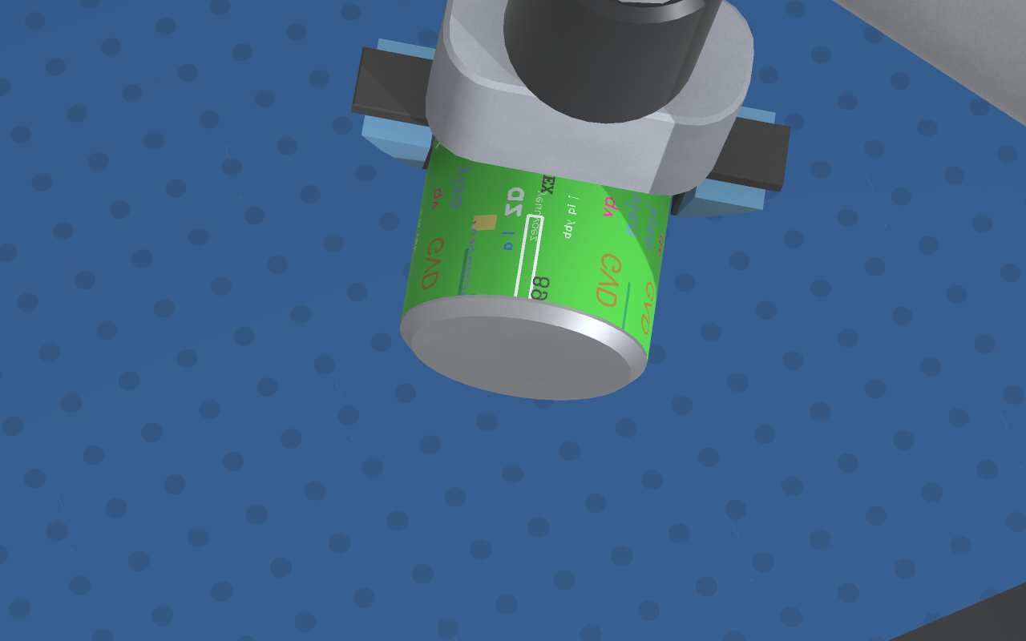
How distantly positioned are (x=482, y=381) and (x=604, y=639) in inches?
39.58

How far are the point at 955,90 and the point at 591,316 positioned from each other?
1249mm

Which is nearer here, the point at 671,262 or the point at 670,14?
the point at 670,14

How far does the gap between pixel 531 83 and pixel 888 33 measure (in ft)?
0.574

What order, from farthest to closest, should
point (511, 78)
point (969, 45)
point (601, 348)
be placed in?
point (601, 348), point (511, 78), point (969, 45)

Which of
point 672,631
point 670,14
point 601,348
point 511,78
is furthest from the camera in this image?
point 672,631

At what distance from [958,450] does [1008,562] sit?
0.078 meters

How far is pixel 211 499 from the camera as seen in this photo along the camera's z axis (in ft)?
6.727

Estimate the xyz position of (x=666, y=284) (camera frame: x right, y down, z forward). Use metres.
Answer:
(0.096, -0.022, 2.120)

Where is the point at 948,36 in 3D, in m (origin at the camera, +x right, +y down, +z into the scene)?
(0.094, -0.061, 0.727)

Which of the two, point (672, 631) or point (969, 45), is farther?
point (672, 631)

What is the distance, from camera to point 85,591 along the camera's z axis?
2.023 m

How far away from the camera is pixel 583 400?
2.084 metres

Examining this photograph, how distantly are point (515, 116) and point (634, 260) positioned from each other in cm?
8.1

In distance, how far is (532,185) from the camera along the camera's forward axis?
98.2 centimetres

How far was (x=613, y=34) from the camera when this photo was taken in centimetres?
85.6

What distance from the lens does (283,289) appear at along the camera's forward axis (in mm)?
2115

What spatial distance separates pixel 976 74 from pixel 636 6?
0.463 ft

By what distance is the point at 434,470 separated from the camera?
6.762 ft

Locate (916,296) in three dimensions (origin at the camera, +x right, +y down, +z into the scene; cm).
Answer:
(25.2, -1.5, 211.9)

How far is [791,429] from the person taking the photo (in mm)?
2076

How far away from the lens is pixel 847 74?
7.185 ft
